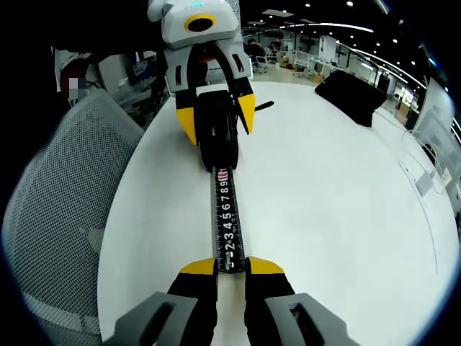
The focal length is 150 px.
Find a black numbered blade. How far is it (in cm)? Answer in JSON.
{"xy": [229, 254], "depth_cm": 11.8}
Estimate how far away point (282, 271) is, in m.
0.078
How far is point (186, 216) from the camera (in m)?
0.158
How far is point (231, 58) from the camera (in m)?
0.131
